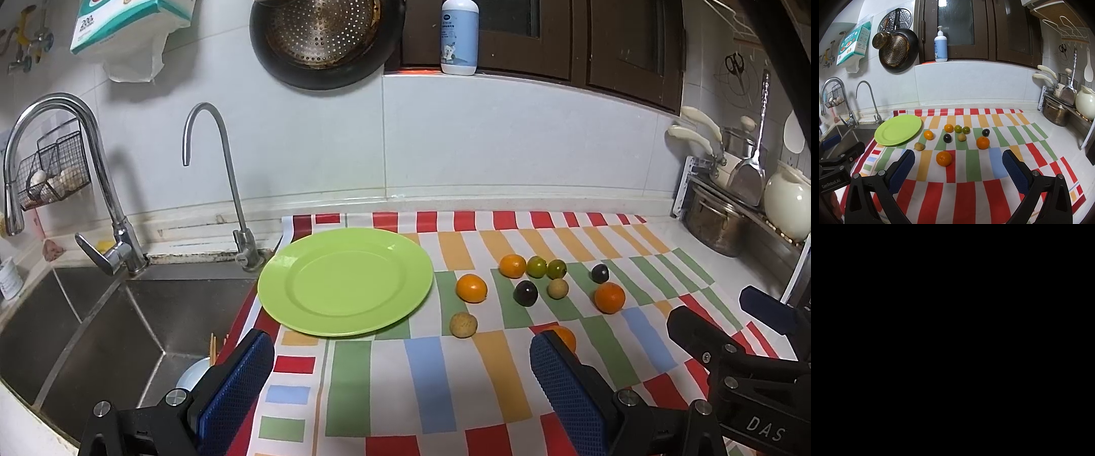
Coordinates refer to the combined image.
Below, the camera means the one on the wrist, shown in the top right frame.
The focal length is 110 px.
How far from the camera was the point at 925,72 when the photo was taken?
45.2 cm

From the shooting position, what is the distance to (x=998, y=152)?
298 millimetres

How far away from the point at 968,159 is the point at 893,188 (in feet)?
0.80

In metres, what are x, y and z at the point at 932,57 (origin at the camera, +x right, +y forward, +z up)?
(-0.135, 0.473, 0.319)

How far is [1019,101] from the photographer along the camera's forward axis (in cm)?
54.6

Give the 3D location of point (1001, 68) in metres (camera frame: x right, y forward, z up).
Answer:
(0.213, 0.455, 0.246)

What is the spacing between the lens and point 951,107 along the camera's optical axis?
1.738ft

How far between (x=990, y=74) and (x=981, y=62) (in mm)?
70

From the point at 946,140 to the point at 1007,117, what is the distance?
319 millimetres

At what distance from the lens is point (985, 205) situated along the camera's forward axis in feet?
0.53

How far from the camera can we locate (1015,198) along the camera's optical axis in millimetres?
163

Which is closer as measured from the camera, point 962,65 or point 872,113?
point 962,65

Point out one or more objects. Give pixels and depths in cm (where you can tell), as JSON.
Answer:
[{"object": "cream kettle", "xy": [1084, 103]}, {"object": "soap bottle", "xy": [941, 47], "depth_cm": 40.2}]

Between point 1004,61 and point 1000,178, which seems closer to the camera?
point 1000,178

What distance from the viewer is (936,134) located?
0.39 meters

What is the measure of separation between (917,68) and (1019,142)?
1.760 ft

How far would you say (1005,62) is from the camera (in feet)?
1.62
